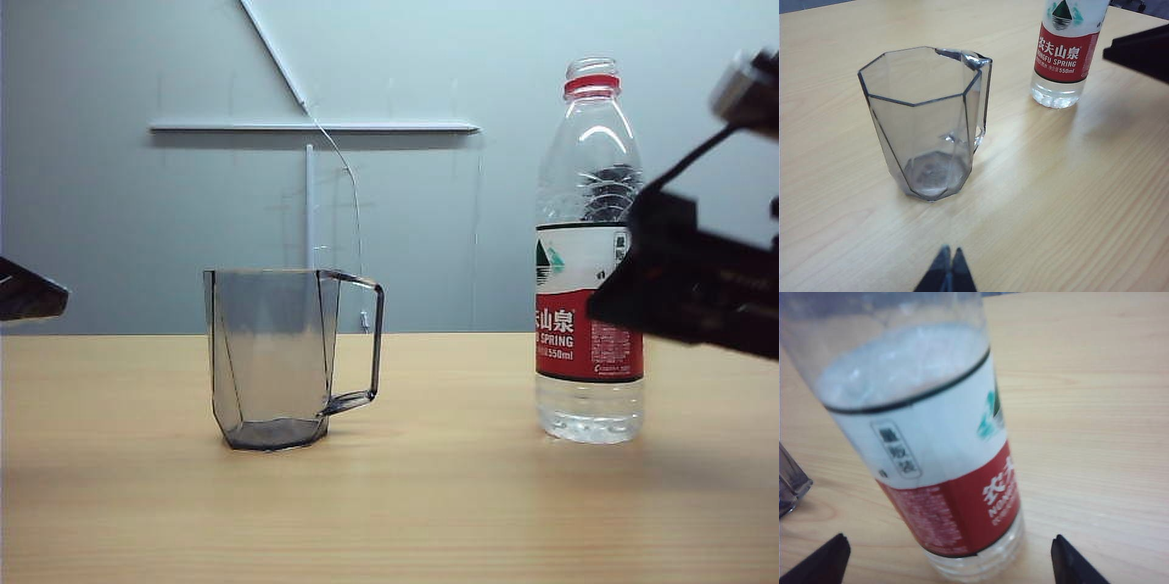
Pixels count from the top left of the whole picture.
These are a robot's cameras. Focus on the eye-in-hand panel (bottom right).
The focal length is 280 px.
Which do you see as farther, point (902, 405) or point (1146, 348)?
point (1146, 348)

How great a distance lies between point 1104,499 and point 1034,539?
5.5cm

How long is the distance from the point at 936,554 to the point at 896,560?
5.9 cm

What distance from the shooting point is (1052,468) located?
0.213 m

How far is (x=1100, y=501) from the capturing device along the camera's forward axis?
0.603ft

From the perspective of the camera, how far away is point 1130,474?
195 mm

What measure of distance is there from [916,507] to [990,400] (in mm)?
52

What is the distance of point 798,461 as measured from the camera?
291 millimetres

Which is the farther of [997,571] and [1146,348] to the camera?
[1146,348]

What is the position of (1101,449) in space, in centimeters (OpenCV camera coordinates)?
(9.6, 1.0, 21.7)

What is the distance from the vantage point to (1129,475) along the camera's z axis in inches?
7.64

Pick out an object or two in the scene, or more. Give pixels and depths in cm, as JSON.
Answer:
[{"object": "bottle", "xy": [938, 475], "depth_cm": 10.0}]

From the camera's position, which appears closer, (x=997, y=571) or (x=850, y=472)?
(x=997, y=571)

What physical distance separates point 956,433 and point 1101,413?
0.197 meters

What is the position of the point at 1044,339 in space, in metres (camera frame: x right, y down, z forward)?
(0.095, -0.138, 0.392)

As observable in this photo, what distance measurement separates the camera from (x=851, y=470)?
262mm

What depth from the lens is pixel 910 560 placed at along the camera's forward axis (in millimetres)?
179

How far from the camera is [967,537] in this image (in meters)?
0.126
